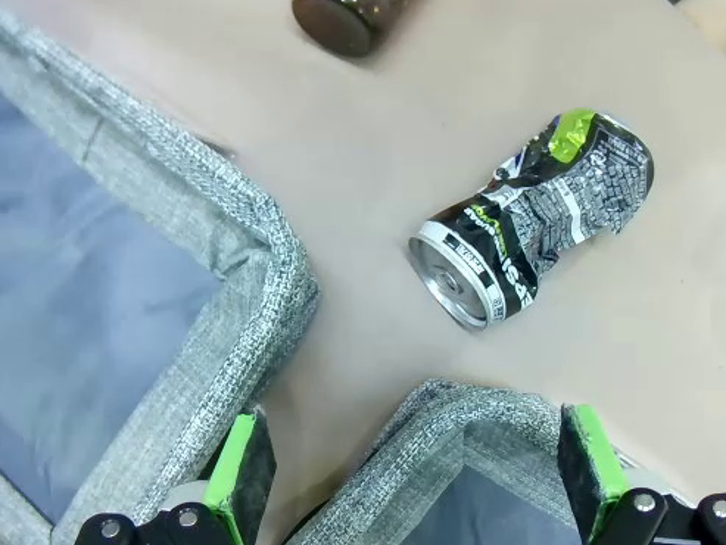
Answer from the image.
[request] Camera distance of the spot at (582, 377)? Give it in centimeters. Answer in a sentence.
[reply] The spot at (582, 377) lies at roughly 26.4 centimeters from the camera.
[request] How far does the camera sit from the spot at (701, 391)? Give it in centimeters. Answer in a sentence.
[reply] Along the camera's viewing axis, the spot at (701, 391) is 26.7 centimeters out.
[request] Is it more than 3.3 centimeters from the camera to the spot at (712, 535)?
[reply] yes
[request] Compute the depth difference, the spot at (492, 254) minus the spot at (230, 504). Give it in centimeters. Answer in a sentence.
[reply] Depth-wise, the spot at (492, 254) exceeds the spot at (230, 504) by 11.9 centimeters.
